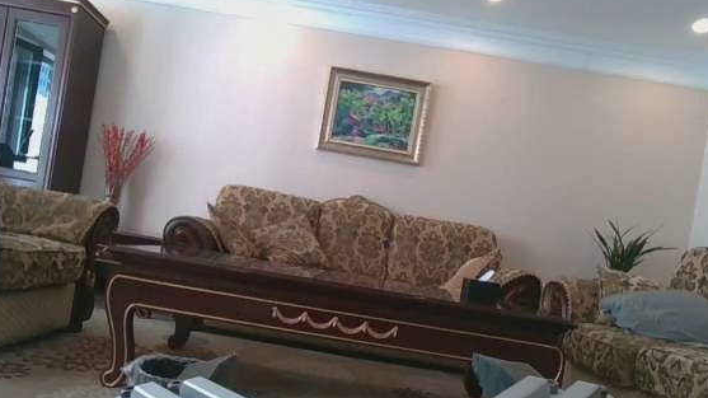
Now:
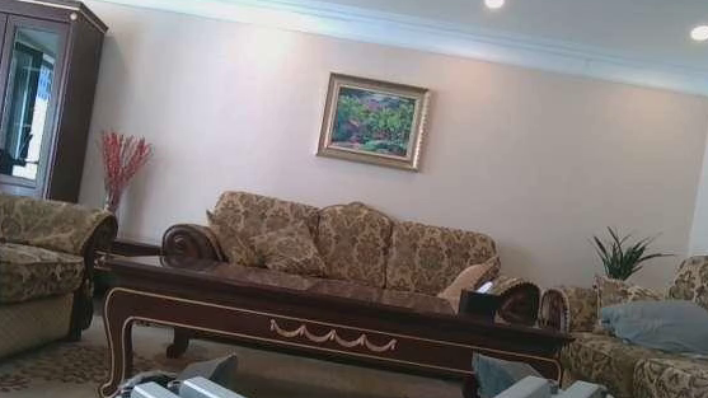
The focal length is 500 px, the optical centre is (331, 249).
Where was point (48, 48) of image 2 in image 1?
[49, 44]
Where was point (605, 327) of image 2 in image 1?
[607, 317]
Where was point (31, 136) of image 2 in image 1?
[31, 132]
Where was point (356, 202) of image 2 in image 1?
[357, 196]
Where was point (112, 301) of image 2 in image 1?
[114, 289]
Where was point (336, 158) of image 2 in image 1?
[337, 152]
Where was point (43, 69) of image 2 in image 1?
[44, 65]
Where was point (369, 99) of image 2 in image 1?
[370, 93]
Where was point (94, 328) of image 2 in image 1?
[95, 319]
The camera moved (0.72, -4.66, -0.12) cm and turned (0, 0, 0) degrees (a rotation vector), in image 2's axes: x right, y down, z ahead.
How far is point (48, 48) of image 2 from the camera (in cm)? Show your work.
Match in image 1: (49, 44)
Lens distortion: small
Without the rotation = (49, 44) rotated by (0, 0, 0) degrees = (49, 44)
Shift in y = 44 − 48 = -4 px, too small to triangulate
Estimated depth ≈ 348.3 cm
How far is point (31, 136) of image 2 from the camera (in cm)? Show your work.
Match in image 1: (31, 132)
Lens distortion: small
Without the rotation = (31, 132) rotated by (0, 0, 0) degrees = (31, 132)
Shift in y = 132 − 136 = -4 px, too small to triangulate
Estimated depth ≈ 356.3 cm
